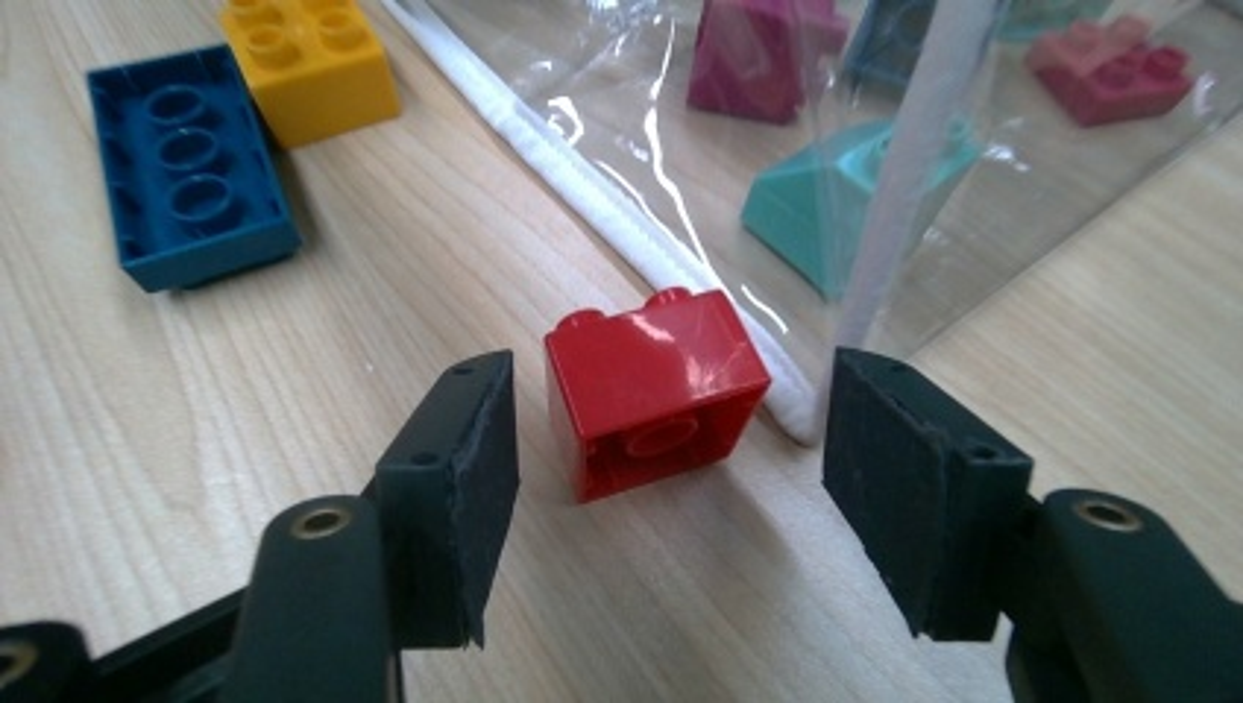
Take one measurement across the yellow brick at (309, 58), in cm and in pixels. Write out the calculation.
Physical size ≈ 3.2 cm
Edges: (243, 79), (378, 38)
Apparent size = √((378 - 243)² + (79 - 38)²) = 141 px
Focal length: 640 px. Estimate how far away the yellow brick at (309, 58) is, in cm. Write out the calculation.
Distance from the camera = focal length · physical size / apparent size = 640 · 3.2 / 141 = 14.5 cm
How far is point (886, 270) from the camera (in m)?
0.095
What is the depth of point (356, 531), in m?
0.061
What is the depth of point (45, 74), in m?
0.167
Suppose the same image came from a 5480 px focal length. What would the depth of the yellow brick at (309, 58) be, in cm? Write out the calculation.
Distance from the camera = focal length · physical size / apparent size = 5480 · 3.2 / 141 = 124.4 cm
